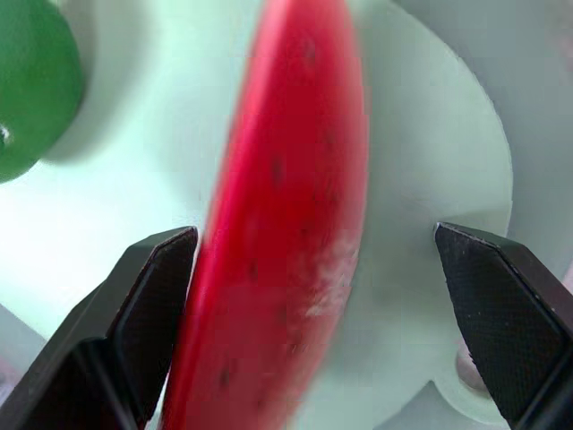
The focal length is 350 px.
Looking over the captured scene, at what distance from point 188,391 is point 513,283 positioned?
0.217 feet

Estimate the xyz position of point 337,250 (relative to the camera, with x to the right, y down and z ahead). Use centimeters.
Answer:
(1.4, 0.9, 8.8)

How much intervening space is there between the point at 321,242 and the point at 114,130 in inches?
3.49

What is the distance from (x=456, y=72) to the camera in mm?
97

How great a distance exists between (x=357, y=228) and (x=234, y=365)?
46mm

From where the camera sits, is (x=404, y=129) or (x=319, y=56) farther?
(x=404, y=129)

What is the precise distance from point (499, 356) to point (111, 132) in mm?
132

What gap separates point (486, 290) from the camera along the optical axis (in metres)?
0.076

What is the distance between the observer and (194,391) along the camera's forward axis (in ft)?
0.222

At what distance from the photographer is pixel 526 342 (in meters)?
0.064

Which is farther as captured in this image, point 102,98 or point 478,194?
point 102,98

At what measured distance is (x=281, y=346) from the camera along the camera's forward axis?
8.0 cm

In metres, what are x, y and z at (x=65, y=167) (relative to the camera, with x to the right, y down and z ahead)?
(-0.082, -0.019, 0.131)

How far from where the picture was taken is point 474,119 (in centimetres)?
9.8

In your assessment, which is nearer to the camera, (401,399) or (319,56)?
(319,56)

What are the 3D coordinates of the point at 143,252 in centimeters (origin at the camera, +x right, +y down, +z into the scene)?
(-2.9, 0.7, 7.2)

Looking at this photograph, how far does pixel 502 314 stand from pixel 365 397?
1.99 inches

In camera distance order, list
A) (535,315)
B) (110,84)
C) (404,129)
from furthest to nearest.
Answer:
1. (110,84)
2. (404,129)
3. (535,315)

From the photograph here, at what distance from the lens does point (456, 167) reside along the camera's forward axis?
3.96 inches

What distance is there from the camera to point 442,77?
9.8cm

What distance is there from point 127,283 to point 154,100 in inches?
2.99

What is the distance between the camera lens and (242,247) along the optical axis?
2.76 inches

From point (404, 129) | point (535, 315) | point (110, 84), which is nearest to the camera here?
point (535, 315)
